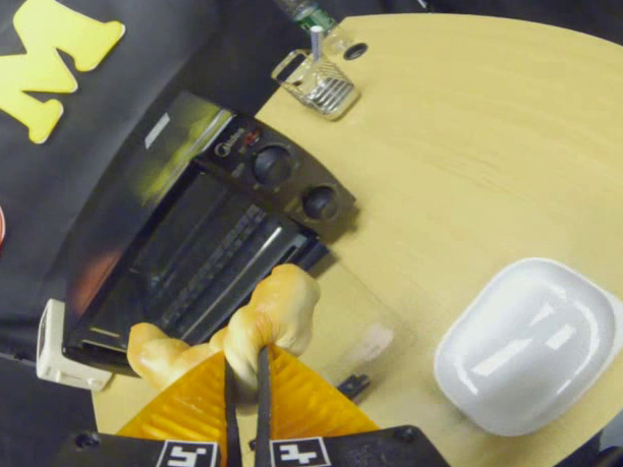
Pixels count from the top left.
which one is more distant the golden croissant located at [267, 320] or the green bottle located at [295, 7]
green bottle
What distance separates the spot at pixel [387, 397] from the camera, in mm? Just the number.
264
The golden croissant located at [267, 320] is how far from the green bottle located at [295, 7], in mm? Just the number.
639
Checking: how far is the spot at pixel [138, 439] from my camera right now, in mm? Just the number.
57
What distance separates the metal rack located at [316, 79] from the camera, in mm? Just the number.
463
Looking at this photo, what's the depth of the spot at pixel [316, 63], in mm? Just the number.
447
